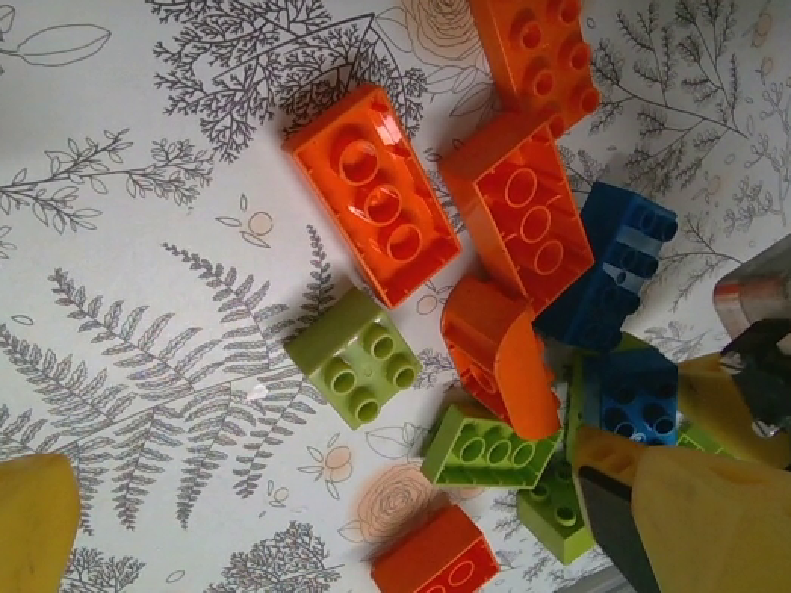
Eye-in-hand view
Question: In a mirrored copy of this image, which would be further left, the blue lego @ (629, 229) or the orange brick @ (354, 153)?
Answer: the blue lego

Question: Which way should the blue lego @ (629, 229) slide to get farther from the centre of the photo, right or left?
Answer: right

